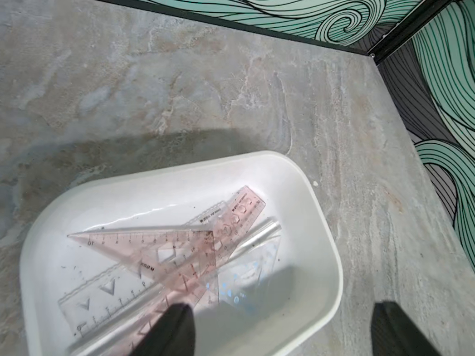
**How far does the storage box @ (154, 178) lie from the point of view of this shot?
A) 0.432 m
B) 0.250 m
C) 0.145 m**
B

**Quick one: is the pink set square @ (154, 244) leftward of the tool tip?
A) Yes
B) No**
A

**gripper to the storage box @ (154, 178): go left or go right?
A) right
B) left**
B

**How far ahead, along the approach direction, is the pink set square @ (154, 244) from the gripper fingers?
A) 0.912 m
B) 0.275 m
C) 0.501 m
D) 0.151 m**
D

